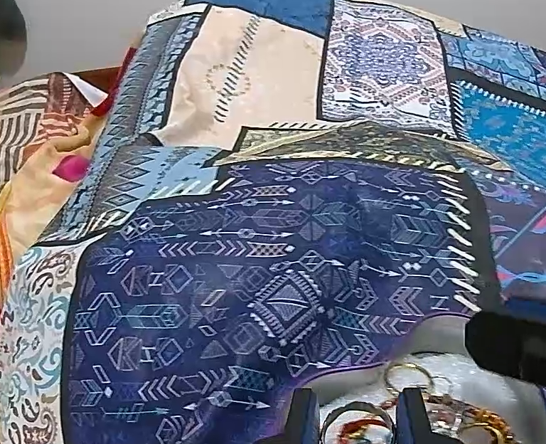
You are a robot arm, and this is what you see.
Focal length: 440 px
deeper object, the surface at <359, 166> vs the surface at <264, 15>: The surface at <264, 15>
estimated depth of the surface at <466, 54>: 0.596 meters
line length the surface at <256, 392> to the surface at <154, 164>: 0.196 meters
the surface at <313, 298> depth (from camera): 0.182 meters
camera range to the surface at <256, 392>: 0.157 meters
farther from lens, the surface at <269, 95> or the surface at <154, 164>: The surface at <269, 95>
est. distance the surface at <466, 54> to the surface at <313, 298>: 0.578 meters
